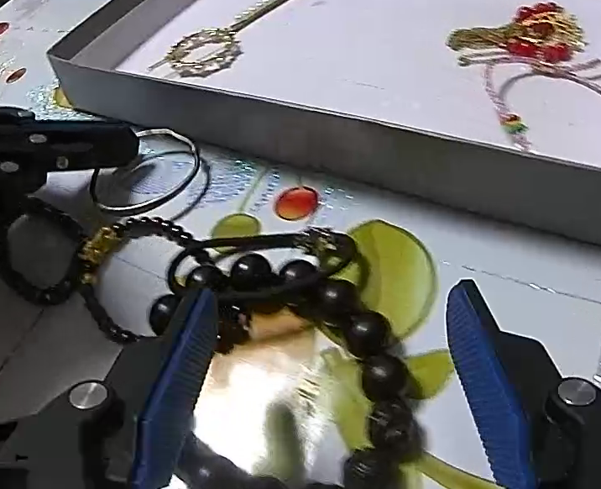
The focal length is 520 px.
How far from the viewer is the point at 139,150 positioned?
234 mm

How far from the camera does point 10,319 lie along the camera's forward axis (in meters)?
0.185

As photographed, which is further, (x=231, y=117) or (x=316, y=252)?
(x=231, y=117)

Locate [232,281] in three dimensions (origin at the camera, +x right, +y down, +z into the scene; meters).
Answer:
(-0.022, 0.012, 0.165)

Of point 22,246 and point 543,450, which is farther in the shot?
point 22,246

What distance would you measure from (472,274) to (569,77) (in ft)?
0.382

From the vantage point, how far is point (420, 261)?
170 mm

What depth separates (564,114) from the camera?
0.193 m

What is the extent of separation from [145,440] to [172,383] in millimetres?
15

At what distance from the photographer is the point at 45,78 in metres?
0.305

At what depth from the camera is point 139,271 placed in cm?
18.9

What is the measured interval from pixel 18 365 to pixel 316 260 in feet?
0.391

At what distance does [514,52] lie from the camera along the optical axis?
22.4cm

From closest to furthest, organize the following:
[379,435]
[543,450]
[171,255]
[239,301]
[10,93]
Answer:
1. [543,450]
2. [379,435]
3. [239,301]
4. [171,255]
5. [10,93]

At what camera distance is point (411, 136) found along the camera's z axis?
0.157 metres

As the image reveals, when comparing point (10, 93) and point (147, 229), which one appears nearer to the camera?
point (147, 229)

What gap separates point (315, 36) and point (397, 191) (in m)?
0.124

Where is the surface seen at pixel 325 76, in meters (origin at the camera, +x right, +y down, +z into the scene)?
(0.012, -0.081, 0.240)

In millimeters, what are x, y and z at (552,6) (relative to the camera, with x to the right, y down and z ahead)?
(131, -120, 223)

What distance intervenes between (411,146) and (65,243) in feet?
0.483

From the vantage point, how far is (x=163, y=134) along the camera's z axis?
9.27 inches

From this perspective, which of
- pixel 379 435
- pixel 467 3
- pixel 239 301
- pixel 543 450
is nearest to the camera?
pixel 543 450

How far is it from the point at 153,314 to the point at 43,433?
91mm
